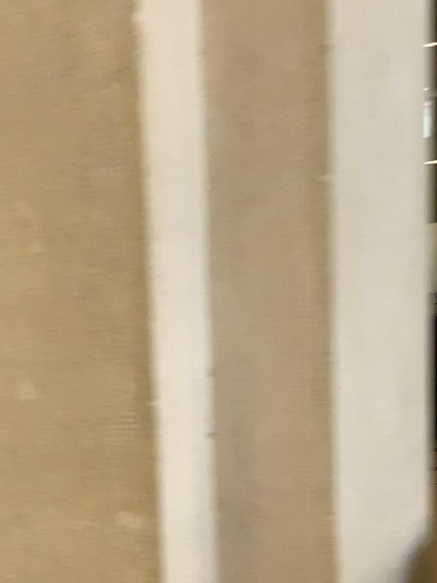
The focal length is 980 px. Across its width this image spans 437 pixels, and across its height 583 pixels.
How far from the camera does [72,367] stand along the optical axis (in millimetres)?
1270

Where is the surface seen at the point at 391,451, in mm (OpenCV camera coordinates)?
(272, 252, 1549)

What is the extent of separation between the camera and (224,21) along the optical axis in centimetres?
136

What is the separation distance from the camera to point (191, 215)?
1346 millimetres

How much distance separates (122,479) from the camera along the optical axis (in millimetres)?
1248

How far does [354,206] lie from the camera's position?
1.39 meters

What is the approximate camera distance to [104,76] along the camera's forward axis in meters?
1.23

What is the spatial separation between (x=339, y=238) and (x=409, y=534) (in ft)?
1.97

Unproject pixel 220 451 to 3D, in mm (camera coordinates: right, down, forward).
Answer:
(3, 228, 1392)

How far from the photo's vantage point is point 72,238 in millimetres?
1260

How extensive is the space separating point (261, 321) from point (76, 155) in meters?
0.33

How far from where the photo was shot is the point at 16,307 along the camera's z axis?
130 centimetres

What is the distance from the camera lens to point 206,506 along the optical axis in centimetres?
138

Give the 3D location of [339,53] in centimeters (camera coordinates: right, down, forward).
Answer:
(16, -31, 136)
